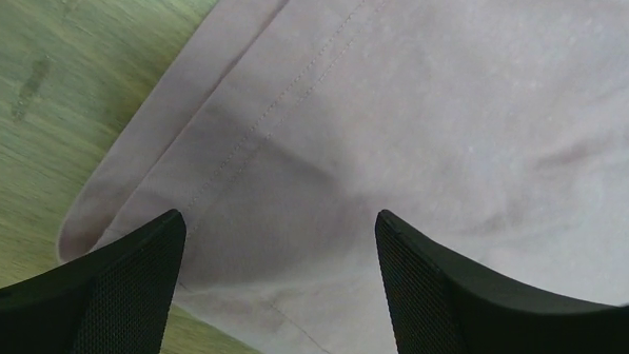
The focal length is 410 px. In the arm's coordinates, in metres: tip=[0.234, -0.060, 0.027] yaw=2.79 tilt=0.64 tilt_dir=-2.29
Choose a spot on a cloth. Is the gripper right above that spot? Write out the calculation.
Cloth: pixel (424, 66)
Spot straight below the gripper: (267, 205)
Offset right in the picture ≈ 0.065 m
Offset up in the picture ≈ 0.053 m
Picture right, in the arm's axes = (cos(yaw), sin(yaw)) = (cos(2.79), sin(2.79)) = (-0.939, 0.344)
Picture up, in the arm's axes = (-sin(yaw), cos(yaw)) = (-0.344, -0.939)
Move = offset right × picture right + offset up × picture up = 0.065 × (-0.939, 0.344) + 0.053 × (-0.344, -0.939) = (-0.079, -0.027) m
Target = tip + move = (0.234, -0.060) + (-0.079, -0.027) = (0.155, -0.087) m
Distance to move = √((-0.079)² + (-0.027)²) = 0.083 m
Lined up (within 0.02 m)? 0.083 ≥ 0.02, so no
